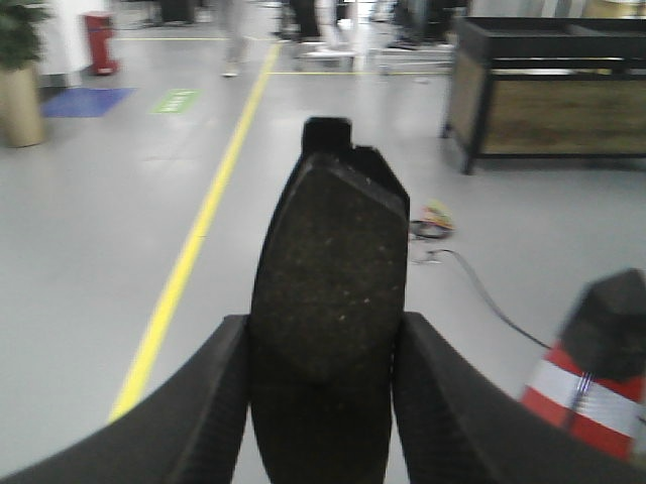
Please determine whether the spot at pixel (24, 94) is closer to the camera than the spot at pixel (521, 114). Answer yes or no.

No

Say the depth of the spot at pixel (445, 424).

Around 0.3 ft

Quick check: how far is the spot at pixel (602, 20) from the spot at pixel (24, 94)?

Around 11.2 ft

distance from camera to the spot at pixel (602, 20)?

Around 9.0 ft

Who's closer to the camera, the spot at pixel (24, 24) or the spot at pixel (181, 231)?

The spot at pixel (181, 231)

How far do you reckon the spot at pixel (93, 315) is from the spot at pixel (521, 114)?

Around 7.4 ft

